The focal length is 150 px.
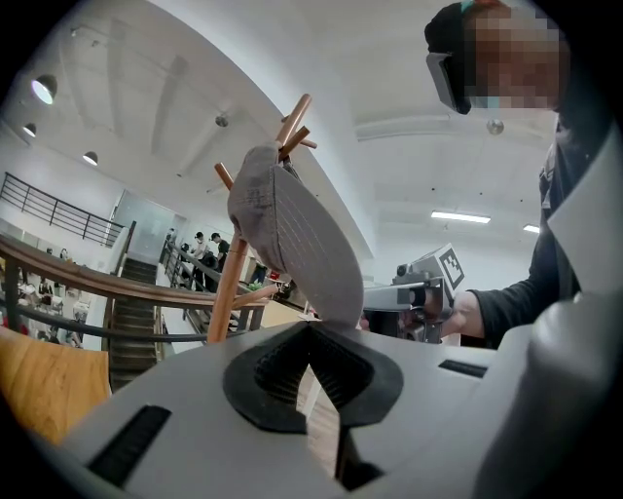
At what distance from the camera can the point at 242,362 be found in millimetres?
55

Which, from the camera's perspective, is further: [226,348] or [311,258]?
[311,258]

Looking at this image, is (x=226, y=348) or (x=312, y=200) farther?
(x=312, y=200)

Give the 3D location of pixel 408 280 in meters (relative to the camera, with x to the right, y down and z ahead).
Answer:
(0.168, 0.055, 0.224)

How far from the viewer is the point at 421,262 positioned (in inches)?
8.69

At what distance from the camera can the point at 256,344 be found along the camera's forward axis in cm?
7.0

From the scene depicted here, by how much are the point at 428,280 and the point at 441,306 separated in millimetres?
43

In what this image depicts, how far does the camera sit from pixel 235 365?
52 mm

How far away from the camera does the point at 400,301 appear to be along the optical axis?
0.572ft

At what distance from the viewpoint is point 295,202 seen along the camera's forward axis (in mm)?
106

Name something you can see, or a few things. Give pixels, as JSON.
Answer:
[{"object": "cap", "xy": [292, 234]}, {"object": "rack", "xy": [228, 284]}]

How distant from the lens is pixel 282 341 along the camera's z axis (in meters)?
0.075

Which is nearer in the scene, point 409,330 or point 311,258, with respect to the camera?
point 311,258

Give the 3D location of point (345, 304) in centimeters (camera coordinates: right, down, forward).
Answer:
(2.5, 4.1, 10.1)

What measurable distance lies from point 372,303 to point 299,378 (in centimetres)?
13.7

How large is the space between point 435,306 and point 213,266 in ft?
6.424

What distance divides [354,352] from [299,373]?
0.053 meters

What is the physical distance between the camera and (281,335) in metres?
0.081
